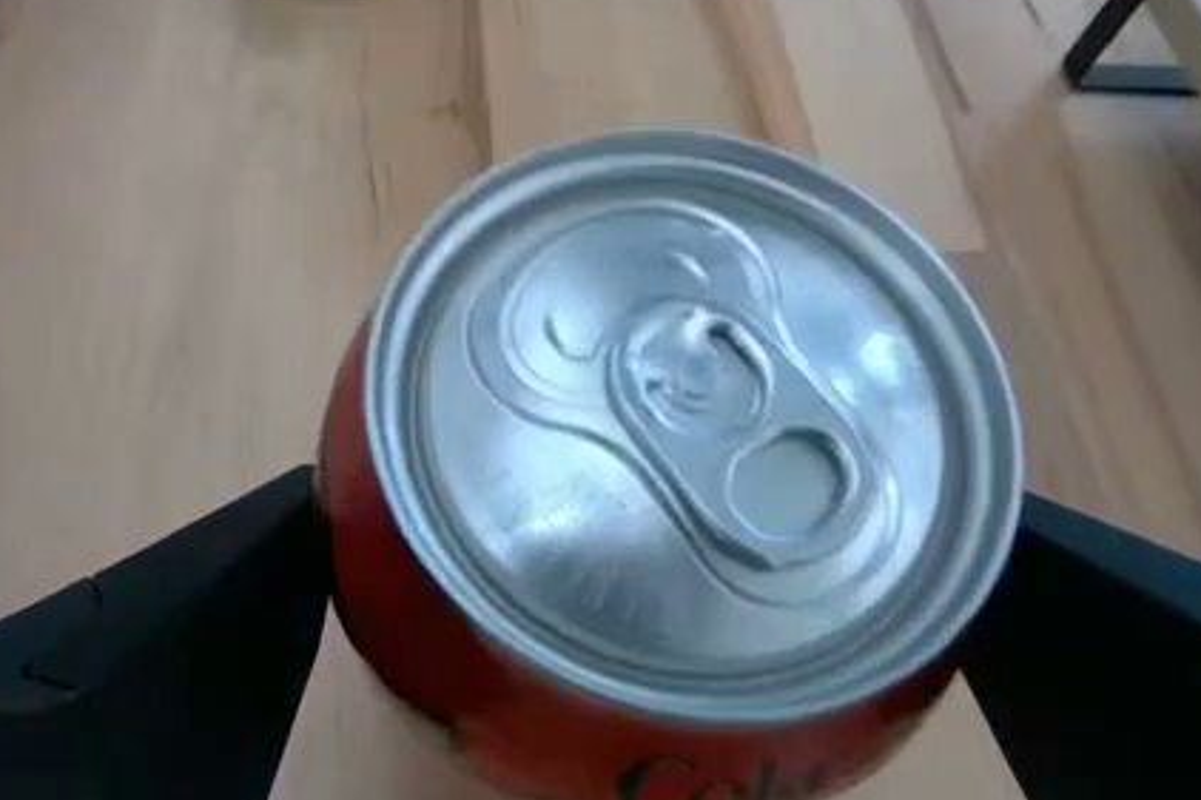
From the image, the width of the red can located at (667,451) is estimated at 5.2 cm.
